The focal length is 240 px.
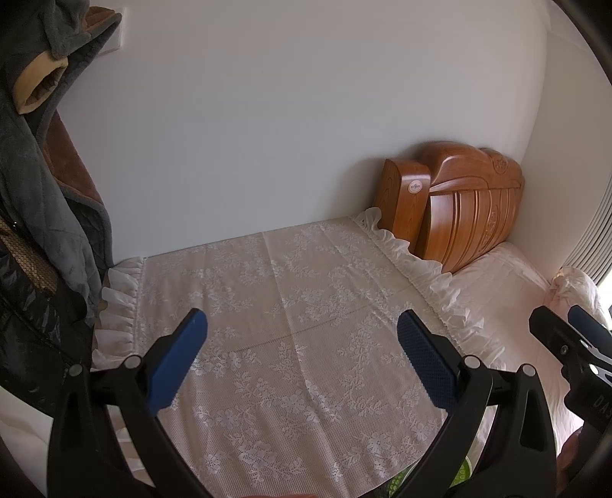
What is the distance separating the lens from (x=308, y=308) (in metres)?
0.43

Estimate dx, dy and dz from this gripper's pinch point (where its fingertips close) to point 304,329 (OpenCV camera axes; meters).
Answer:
(0.005, 0.104, 0.262)

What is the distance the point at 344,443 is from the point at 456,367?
295 millimetres

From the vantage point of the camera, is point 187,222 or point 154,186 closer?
point 154,186

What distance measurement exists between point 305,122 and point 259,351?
1.542 ft

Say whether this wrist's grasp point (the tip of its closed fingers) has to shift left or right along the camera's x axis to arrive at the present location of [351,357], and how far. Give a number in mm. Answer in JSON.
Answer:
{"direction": "right", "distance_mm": 84}

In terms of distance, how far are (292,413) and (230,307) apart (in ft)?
0.72

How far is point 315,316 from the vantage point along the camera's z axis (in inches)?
16.30

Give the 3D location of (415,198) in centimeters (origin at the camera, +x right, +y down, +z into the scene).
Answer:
(31.6, -14.1, 59.2)

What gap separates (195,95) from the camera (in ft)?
1.15

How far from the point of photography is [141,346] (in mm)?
319

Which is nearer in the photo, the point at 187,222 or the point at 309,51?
the point at 309,51

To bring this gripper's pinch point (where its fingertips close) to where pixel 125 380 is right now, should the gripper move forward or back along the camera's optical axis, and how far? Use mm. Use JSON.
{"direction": "back", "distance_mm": 76}

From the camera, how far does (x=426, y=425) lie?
25.6cm

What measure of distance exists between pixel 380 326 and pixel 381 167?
442 millimetres

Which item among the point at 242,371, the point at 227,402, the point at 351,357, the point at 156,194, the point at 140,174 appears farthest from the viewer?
the point at 156,194

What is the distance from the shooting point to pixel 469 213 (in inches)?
29.46

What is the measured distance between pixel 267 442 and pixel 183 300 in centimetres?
29.7

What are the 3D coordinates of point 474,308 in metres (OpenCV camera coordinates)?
(0.780, 0.265, 0.827)

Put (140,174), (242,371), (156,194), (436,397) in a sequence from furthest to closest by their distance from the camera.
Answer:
(156,194), (140,174), (242,371), (436,397)

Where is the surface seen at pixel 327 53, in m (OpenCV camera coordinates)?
(0.058, -0.430, 0.384)

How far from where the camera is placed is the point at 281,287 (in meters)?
0.46

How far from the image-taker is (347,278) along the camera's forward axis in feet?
1.62

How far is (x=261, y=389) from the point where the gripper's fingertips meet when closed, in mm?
255

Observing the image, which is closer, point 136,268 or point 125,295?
point 125,295

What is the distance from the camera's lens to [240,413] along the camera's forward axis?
10.73 inches

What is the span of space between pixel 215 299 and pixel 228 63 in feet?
1.52
